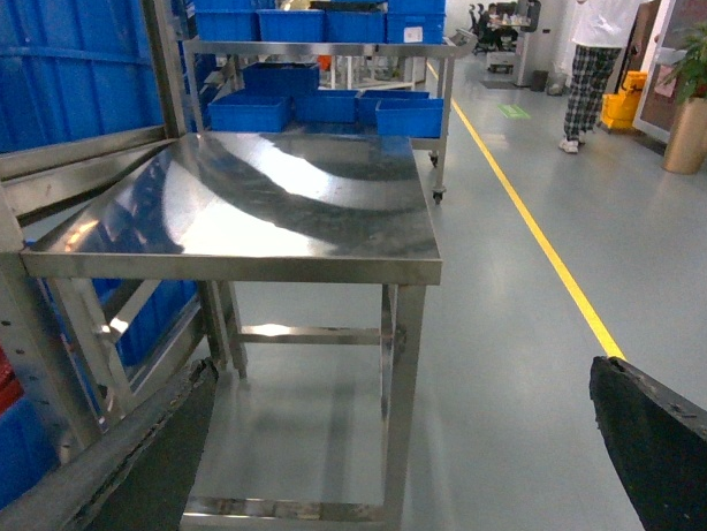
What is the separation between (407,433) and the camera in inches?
29.85

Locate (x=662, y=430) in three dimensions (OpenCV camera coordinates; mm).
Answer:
(54, 29, 79)

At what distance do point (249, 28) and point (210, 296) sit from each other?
1.829 metres

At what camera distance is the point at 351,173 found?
0.891 metres

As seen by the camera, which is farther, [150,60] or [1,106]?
[150,60]

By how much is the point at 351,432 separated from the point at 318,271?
0.862 m

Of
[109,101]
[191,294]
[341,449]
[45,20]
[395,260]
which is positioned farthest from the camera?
[191,294]

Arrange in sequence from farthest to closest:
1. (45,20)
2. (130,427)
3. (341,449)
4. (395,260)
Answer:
(341,449), (45,20), (395,260), (130,427)

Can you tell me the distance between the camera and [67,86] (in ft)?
2.752

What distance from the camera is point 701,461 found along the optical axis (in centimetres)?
7.2

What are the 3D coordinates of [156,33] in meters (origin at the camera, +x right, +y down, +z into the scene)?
(-0.426, -0.500, 1.007)

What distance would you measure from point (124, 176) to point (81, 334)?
12.50 inches

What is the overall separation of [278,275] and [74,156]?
1.521 feet

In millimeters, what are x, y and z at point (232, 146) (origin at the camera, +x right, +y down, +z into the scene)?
(-272, -265, 1041)

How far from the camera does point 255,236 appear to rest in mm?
645

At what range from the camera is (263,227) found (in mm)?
672

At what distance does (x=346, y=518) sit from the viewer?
901mm

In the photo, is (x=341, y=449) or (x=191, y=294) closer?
(x=341, y=449)

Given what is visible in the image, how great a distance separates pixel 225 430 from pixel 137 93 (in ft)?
2.999

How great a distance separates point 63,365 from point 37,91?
47.4cm

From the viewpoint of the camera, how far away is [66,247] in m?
0.608

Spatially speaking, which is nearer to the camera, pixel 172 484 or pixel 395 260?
pixel 172 484

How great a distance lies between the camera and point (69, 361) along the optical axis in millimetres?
694
